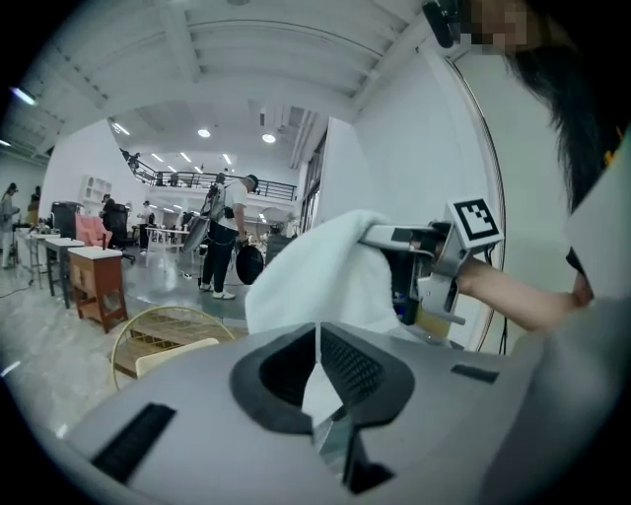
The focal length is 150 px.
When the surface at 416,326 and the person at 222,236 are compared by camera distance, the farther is the person at 222,236.
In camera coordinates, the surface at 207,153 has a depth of 17ft.
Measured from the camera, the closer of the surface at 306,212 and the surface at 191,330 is the surface at 191,330.
